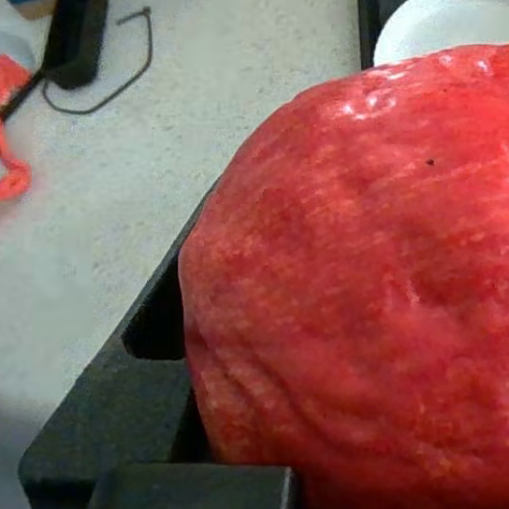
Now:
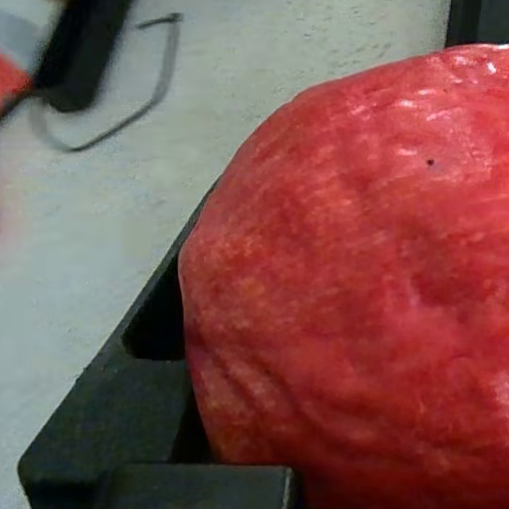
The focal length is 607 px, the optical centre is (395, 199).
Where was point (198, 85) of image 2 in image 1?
[178, 50]
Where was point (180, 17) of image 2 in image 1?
[150, 10]
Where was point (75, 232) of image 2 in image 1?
[104, 163]
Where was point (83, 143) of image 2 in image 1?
[90, 107]
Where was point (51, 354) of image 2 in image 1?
[108, 241]
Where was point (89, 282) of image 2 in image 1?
[126, 190]
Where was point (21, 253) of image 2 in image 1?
[61, 188]
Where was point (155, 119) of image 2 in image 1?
[149, 78]
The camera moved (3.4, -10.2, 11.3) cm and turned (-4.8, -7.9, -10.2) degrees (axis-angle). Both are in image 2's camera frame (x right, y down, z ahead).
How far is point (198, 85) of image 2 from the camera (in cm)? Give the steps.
Match in image 1: (178, 50)
Lens distortion: small
Corrected for the turn = (178, 50) rotated by (4.8, 7.9, 10.2) degrees = (297, -27)
Shift in y = -27 − 85 = -112 px
Pixels from centre = -27 − 199 = -226 px
Depth = (focal length × move down − pixels from centre × move ahead) / shift = (607 × (-10.2) − (-226) × 11.3) / (-112) = (-6191.4 − (-2553.8)) / (-112) = -3637.6 / (-112) = 32.5 cm
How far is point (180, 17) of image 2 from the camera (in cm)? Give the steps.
Match in image 1: (150, 10)
Lens distortion: small
Corrected for the turn = (150, 10) rotated by (4.8, 7.9, 10.2) degrees = (277, -71)
Shift in x = 277 − 180 = 97 px
Pixels from centre = 277 − 395 = -118 px
Depth = (focal length × move right − pixels from centre × move ahead) / shift = (607 × 3.4 − (-118) × 11.3) / 97 = (2063.8 − (-1333.4)) / 97 = 3397.2 / 97 = 35.0 cm
